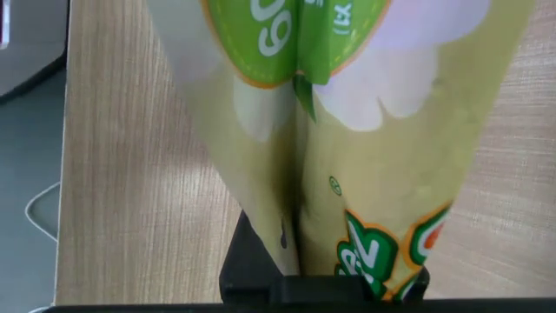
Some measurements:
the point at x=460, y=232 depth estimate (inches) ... 14.3
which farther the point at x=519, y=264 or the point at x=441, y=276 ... point at x=441, y=276
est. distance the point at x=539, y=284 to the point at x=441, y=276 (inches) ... 3.9
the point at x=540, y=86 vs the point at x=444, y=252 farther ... point at x=444, y=252
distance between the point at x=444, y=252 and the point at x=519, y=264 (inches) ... 3.1
